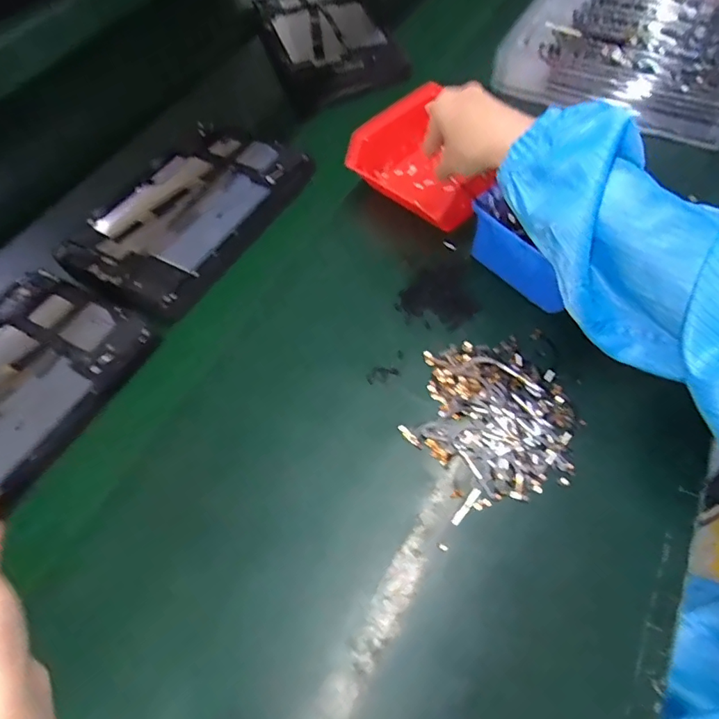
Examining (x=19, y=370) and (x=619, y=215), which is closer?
(x=619, y=215)

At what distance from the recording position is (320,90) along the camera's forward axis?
642 millimetres

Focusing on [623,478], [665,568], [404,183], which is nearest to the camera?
[665,568]

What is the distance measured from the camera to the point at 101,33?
768 millimetres

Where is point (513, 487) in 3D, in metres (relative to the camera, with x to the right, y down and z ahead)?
(0.113, 0.094, 0.360)

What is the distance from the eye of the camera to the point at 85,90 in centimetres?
79.5

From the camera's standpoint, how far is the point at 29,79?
2.480ft

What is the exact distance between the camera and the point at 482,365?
415mm

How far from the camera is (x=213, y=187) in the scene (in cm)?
53.9

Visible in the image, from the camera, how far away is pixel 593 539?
34.0cm

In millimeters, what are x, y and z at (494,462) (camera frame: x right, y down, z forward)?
(102, 77, 370)

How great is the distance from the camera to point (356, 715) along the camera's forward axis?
31.8 centimetres

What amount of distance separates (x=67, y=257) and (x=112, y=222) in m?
0.057

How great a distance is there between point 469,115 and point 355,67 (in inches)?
13.65

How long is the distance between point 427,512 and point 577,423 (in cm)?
13.7

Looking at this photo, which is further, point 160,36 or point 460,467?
point 160,36

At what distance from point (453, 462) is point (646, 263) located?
0.188 metres

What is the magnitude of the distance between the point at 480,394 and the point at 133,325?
0.305m

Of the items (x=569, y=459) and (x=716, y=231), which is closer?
(x=716, y=231)

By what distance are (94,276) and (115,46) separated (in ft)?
1.696

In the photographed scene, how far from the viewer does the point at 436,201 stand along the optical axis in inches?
20.36

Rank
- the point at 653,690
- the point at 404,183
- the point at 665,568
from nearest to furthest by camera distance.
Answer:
the point at 653,690
the point at 665,568
the point at 404,183

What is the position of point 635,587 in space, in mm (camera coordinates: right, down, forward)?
(183, 151, 320)
